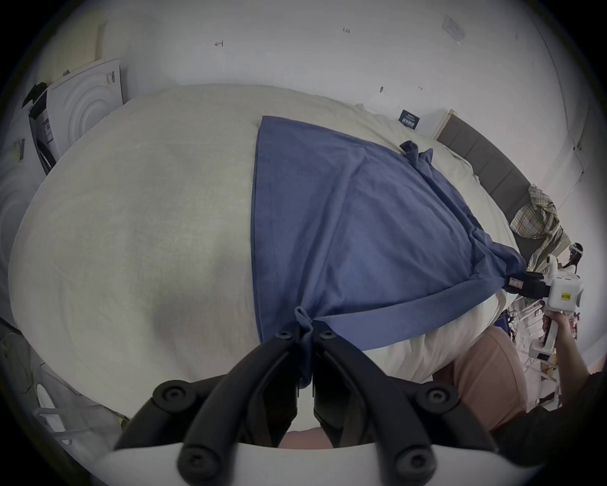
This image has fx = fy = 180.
Say which is nearer to the lens: the spot at (324, 111) or the spot at (320, 206).

spot at (320, 206)

Is it the case that the spot at (258, 140) is closer to the camera than the spot at (243, 206)? True or false?

False

Is the spot at (240, 296) nearer the camera than the spot at (233, 223), or is it the reverse?

spot at (240, 296)

Tell me how far into the scene the spot at (457, 277) sits, measured from the camera. Measure in centimeters.

22.8

need distance the spot at (320, 206) to the spot at (243, 206)
Measure in centimeters.

10.0

